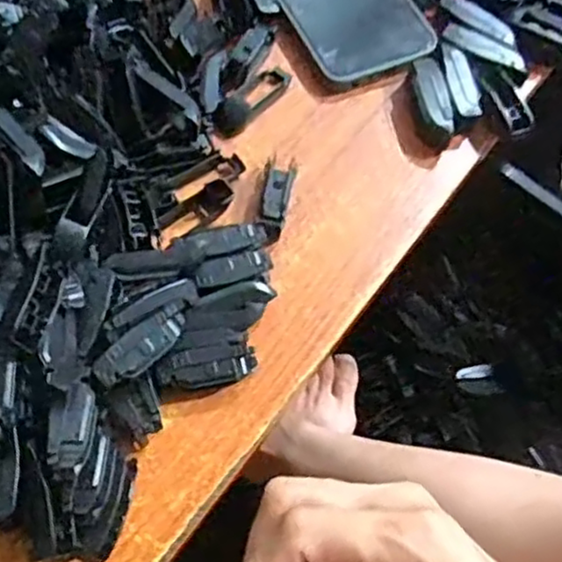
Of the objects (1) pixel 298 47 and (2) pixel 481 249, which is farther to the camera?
(2) pixel 481 249

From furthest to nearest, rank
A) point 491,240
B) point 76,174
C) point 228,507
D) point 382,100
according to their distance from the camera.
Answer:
1. point 491,240
2. point 228,507
3. point 382,100
4. point 76,174

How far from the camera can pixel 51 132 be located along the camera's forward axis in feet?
1.104

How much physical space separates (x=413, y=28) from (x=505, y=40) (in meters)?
0.054

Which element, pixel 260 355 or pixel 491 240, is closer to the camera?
pixel 260 355

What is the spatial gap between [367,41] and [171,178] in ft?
0.493

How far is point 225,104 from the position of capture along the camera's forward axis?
1.325 feet

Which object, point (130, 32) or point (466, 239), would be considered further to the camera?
point (466, 239)

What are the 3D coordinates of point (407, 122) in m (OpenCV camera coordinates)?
(0.073, -0.092, 0.425)

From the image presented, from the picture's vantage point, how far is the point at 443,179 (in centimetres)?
40.8

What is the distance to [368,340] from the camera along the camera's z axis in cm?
78.8

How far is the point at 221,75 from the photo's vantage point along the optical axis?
16.03 inches

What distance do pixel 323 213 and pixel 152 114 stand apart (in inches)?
4.27

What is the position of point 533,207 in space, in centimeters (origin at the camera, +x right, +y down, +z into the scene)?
(26.7, -7.6, 78.0)

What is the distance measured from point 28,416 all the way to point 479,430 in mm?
612

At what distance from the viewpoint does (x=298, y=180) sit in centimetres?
39.6

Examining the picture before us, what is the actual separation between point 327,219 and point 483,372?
0.468m

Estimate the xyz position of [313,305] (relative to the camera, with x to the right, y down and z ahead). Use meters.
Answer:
(0.016, 0.013, 0.364)

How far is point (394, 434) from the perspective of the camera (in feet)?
2.551

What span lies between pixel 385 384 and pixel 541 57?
0.423 m

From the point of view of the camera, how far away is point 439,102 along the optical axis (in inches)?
16.29

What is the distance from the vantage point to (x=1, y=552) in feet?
0.942

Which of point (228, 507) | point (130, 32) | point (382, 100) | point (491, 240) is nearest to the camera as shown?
point (130, 32)
